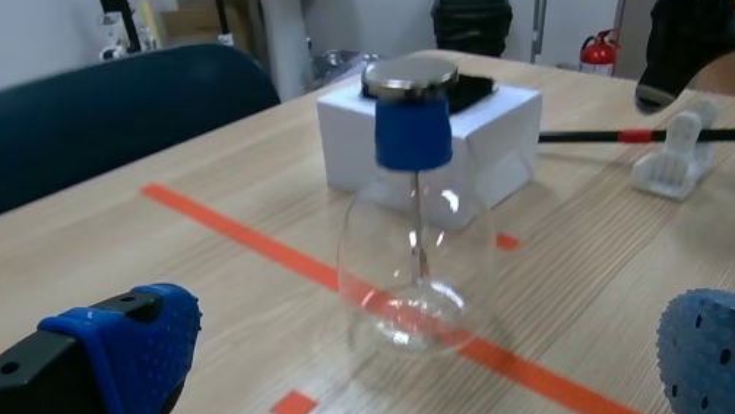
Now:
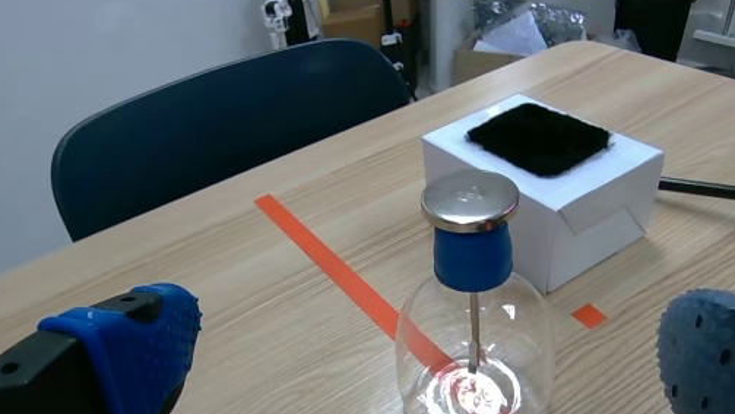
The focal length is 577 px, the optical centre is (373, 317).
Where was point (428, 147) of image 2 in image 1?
[324, 107]
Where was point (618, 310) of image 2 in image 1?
[529, 235]
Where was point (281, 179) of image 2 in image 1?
[163, 170]
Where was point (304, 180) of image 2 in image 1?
[190, 168]
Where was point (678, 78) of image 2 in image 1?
[523, 71]
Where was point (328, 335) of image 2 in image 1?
[250, 290]
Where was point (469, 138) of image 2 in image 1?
[363, 96]
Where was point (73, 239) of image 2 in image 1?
out of view
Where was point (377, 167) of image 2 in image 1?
[265, 152]
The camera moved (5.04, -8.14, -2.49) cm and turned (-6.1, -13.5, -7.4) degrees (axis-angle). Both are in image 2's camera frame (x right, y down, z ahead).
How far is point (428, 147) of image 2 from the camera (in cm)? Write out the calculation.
In image 1: (324, 107)
Lens distortion: small
With the camera's turn undone = (324, 107) rotated by (6.1, 13.5, 7.4) degrees = (495, 35)
Parallax in y = 35 − 147 = -112 px
Pixels from centre = 35 − 317 = -282 px
Depth = (focal length × move down − pixels from centre × move ahead) ÷ parallax = (577 × (-8.14) − (-282) × (-2.49)) ÷ (-112) = (-4696.78 − 702.18) ÷ (-112) = -5398.96 ÷ (-112) = 48.2 cm
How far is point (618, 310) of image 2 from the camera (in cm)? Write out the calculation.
In image 1: (529, 235)
Lens distortion: small
With the camera's turn undone = (529, 235) rotated by (6.1, 13.5, 7.4) degrees = (708, 192)
Parallax in y = 192 − 310 = -118 px
Pixels from centre = 192 − 317 = -125 px
Depth = (focal length × move down − pixels from centre × move ahead) ÷ parallax = (577 × (-8.14) − (-125) × (-2.49)) ÷ (-118) = (-4696.78 − 311.25) ÷ (-118) = -5008.03 ÷ (-118) = 42.4 cm
